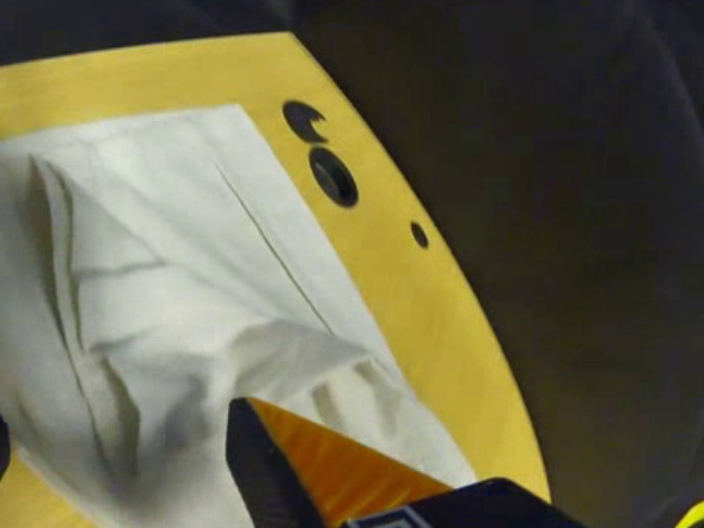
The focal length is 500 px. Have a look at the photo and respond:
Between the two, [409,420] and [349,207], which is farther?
[349,207]

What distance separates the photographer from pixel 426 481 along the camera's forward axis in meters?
0.110

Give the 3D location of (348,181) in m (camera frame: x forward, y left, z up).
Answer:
(0.375, 0.002, 0.070)

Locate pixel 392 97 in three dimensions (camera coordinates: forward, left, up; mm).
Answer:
(442, -48, 170)

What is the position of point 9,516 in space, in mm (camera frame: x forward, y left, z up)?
(117, 98, -104)

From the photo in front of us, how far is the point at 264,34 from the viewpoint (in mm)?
402

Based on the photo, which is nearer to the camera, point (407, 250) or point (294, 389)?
point (294, 389)

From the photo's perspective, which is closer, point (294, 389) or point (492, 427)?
point (294, 389)

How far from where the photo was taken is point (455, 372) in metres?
0.403

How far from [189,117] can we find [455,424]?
12.81 inches

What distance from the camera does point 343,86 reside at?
0.459 m

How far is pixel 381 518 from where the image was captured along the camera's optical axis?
0.087 metres

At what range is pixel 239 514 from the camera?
0.163 metres

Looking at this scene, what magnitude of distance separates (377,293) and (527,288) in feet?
0.749

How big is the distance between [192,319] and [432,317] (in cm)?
25.1

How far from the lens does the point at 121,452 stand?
0.147 meters

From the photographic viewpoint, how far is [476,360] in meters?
0.448

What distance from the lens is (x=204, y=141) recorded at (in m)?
0.254

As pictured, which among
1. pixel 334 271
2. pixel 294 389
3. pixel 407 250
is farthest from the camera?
pixel 407 250

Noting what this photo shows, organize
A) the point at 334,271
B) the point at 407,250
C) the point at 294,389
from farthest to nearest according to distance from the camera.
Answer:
the point at 407,250 > the point at 334,271 > the point at 294,389

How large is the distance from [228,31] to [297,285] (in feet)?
1.022

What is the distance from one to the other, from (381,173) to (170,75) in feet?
0.724

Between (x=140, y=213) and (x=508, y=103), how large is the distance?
32.8cm
